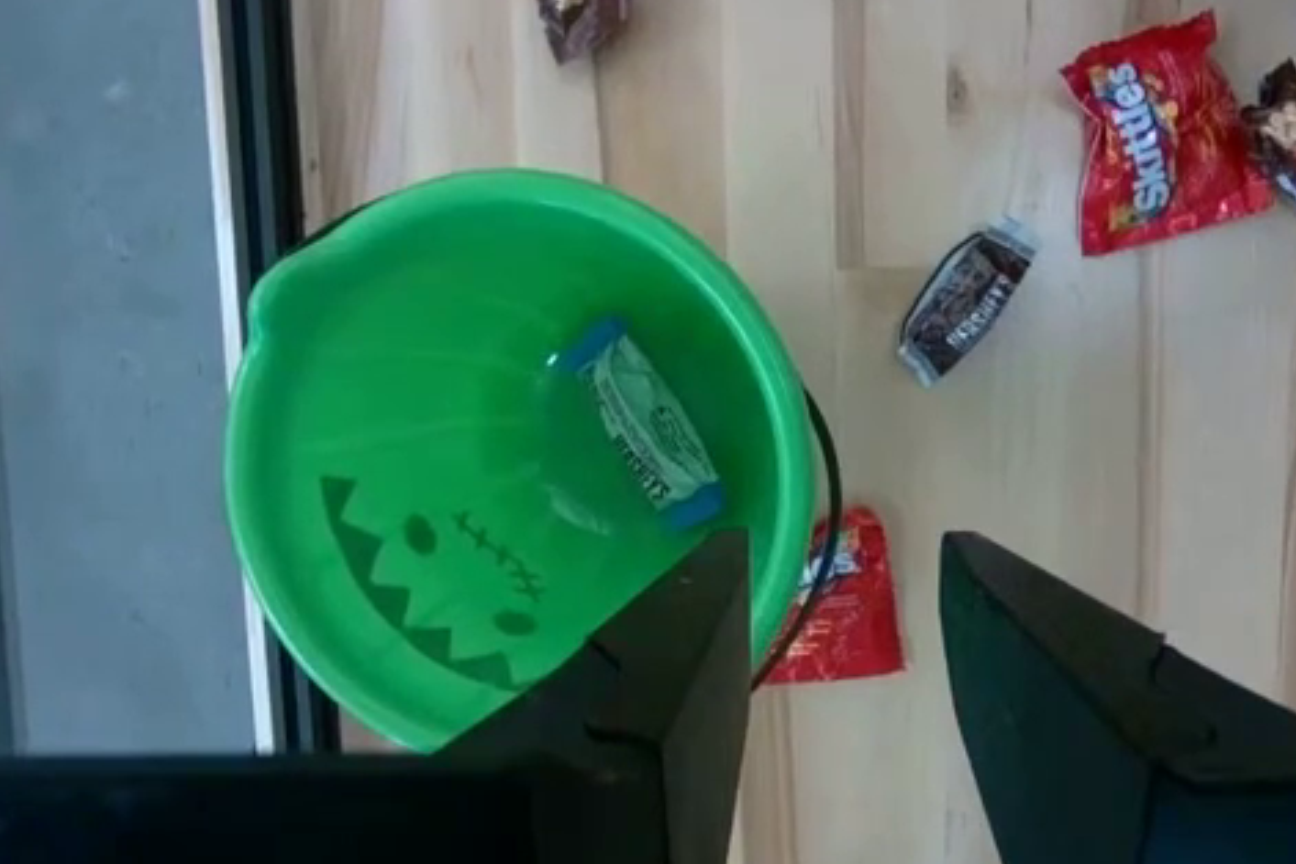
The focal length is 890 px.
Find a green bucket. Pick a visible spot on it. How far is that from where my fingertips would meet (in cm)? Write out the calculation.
Where the fingertips would meet: pixel (850, 569), depth ≈ 11.0 cm
Green bucket: pixel (364, 348), depth ≈ 28.0 cm
Forward = object depth − fingertip depth = 28.0 − 11.0 = 17.0 cm
Right of the fingertips ≈ -13.7 cm
Down from the fingertips ≈ -4.0 cm
Distance = √(forward² + right² + down²) = √(17.0² + (-13.7)² + (-4.0)²) = 22.2 cm
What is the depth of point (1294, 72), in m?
0.316
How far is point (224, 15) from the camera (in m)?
0.359
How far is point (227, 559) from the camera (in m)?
1.313
